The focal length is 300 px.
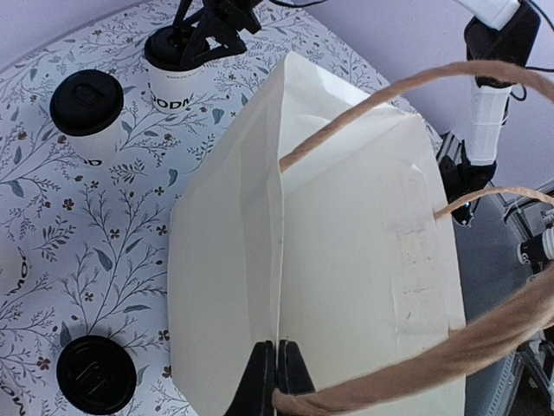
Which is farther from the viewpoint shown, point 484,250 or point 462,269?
point 484,250

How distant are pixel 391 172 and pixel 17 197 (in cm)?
44.9

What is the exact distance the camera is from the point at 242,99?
0.485 meters

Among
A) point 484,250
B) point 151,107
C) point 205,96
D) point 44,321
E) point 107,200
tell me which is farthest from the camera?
point 484,250

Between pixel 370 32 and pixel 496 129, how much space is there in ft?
1.460

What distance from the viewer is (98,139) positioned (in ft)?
0.940

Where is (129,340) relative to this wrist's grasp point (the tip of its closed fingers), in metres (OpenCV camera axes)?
(-0.173, 0.110, 0.203)

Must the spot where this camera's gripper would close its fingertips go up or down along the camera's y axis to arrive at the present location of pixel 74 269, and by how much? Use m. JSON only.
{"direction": "down", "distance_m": 0.029}

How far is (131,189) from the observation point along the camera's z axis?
1.195ft

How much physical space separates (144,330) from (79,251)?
12.8 centimetres

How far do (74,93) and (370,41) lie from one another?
2.294 feet

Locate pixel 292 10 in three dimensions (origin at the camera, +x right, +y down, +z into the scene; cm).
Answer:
(4.6, -50.1, 65.6)

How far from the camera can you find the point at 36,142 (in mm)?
332

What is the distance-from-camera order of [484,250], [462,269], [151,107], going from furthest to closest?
[484,250], [462,269], [151,107]

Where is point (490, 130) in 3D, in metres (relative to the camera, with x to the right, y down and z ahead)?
(0.348, -0.118, 0.378)

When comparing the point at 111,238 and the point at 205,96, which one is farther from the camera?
the point at 205,96

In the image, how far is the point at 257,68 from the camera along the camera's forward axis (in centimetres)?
52.5

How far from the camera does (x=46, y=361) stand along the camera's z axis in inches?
9.67

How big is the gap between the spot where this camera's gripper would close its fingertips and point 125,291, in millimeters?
292

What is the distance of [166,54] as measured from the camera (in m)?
0.316

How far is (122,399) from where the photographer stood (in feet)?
0.797

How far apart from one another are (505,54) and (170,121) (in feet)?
1.544

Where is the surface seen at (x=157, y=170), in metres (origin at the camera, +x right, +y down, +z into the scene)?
(-0.162, -0.046, 0.387)

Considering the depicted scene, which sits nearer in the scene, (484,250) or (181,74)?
(181,74)

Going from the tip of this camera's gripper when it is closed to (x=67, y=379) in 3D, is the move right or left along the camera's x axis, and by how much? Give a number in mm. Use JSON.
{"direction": "left", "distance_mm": 216}

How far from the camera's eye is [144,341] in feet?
0.993

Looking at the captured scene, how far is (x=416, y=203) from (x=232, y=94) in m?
0.384
